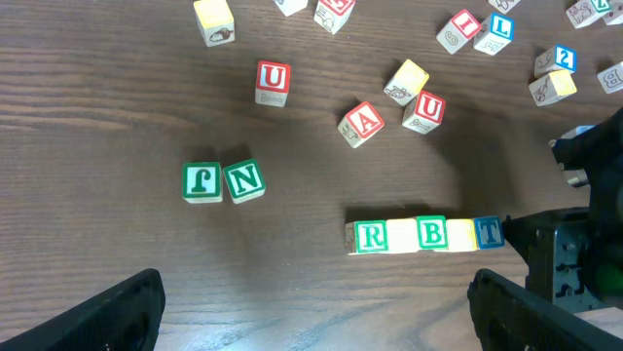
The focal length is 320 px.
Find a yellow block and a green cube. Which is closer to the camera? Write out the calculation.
Yellow block: at (561, 78), depth ~ 36.3 cm
Green cube: at (243, 174), depth ~ 26.9 cm
Compare the depths: 26.9 < 36.3
Closer: green cube
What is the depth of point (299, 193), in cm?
30.6
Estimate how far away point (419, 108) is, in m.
0.32
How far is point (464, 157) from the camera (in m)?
0.35
